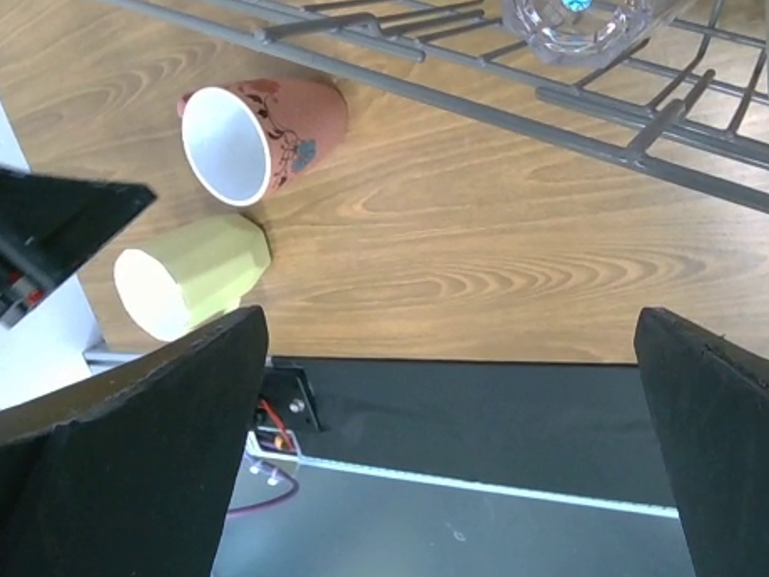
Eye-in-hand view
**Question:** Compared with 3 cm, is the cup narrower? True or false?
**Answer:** false

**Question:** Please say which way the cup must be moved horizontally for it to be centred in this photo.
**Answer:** right

